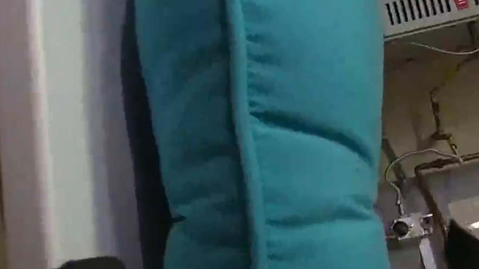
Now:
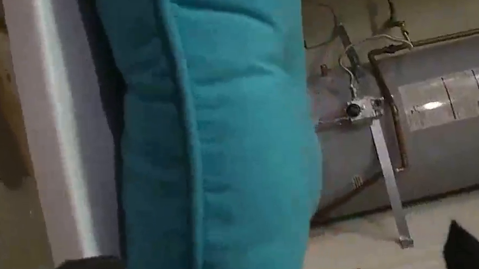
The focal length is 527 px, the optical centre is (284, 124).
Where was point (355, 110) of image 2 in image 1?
[402, 229]
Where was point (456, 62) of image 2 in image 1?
out of view
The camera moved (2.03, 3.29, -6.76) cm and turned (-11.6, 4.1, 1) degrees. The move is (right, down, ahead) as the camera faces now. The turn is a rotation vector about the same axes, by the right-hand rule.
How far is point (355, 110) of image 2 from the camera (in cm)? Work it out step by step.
Match in image 1: (402, 229)
Lens distortion: small
With the camera's turn undone = (402, 229) rotated by (11.6, -4.1, -1) degrees = (362, 119)
Shift in y = 119 - 110 = 9 px, too small to triangulate
Estimated depth ≈ 196.7 cm
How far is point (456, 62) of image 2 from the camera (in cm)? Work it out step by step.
Match in image 1: out of view, so can't triangulate
Estimated depth ≈ 208.2 cm
